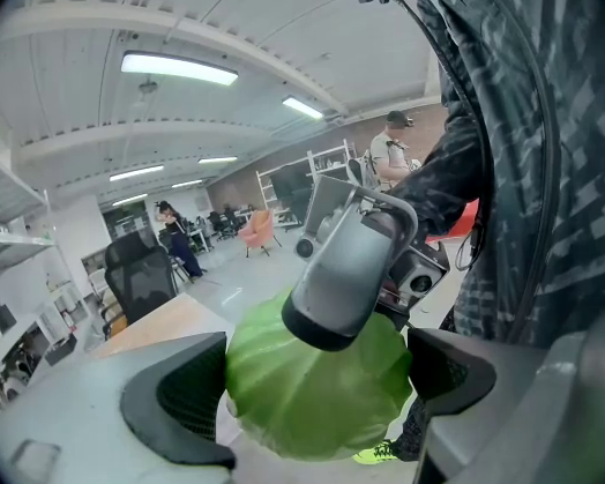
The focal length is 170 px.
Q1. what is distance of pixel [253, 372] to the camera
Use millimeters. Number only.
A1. 71

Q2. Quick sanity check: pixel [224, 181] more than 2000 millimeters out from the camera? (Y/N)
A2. Y

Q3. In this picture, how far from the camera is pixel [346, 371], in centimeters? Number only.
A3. 6.9

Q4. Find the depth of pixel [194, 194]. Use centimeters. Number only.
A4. 447.4

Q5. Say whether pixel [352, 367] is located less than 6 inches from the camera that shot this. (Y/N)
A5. Y

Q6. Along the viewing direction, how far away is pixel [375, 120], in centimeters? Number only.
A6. 295.4

